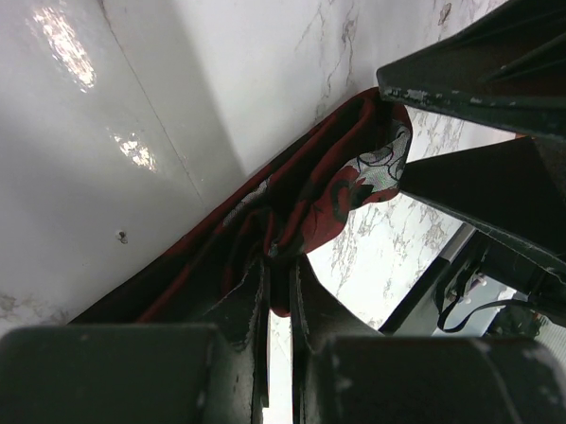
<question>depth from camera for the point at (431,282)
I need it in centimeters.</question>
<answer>The camera sees the point at (431,282) at a depth of 37.1 centimeters.</answer>
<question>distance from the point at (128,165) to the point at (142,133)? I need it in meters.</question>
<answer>The Euclidean distance from the point at (128,165) to the point at (142,133) measures 0.010 meters.</answer>
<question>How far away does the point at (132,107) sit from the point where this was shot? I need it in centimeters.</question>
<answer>In camera coordinates, the point at (132,107) has a depth of 9.7 centimeters.</answer>
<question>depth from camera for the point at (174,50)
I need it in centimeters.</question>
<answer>The point at (174,50) has a depth from the camera of 9.9 centimeters.</answer>
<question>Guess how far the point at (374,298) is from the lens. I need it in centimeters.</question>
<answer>The camera is separated from the point at (374,298) by 28.0 centimeters.</answer>
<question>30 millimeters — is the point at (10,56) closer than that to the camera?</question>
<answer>No</answer>
